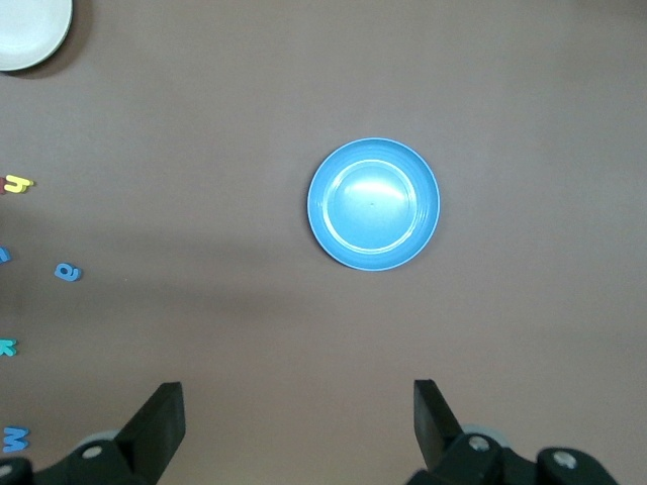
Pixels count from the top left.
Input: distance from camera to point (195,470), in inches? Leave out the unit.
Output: 25.1
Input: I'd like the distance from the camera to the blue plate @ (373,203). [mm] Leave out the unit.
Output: 598
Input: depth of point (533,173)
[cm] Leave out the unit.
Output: 60.9
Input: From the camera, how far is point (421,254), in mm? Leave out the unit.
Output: 615
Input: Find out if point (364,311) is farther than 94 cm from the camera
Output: no
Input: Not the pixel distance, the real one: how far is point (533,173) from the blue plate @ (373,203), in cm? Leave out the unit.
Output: 25.7
